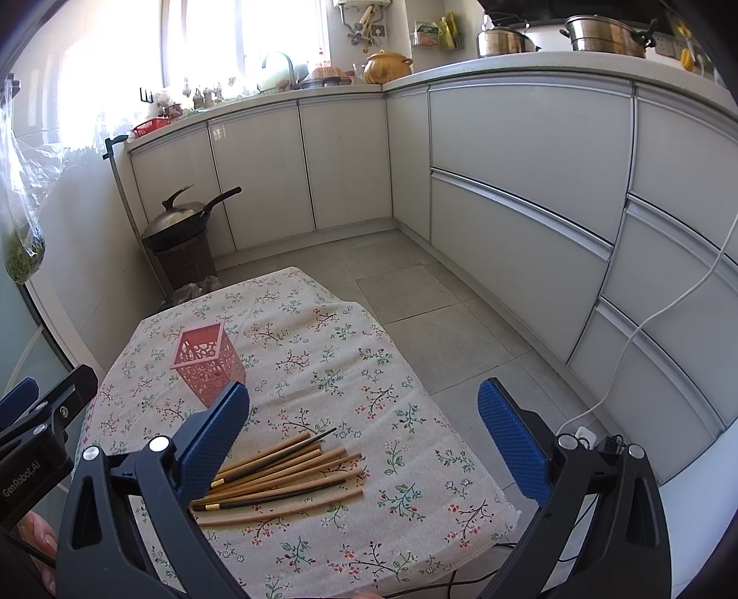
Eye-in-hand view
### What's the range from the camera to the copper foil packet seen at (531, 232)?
I don't see any copper foil packet in this image.

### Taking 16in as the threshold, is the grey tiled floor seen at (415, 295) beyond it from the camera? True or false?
True

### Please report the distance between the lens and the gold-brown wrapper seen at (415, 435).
No gold-brown wrapper in view, so I can't say.

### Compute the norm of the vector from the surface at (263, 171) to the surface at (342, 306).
Approx. 36.1in

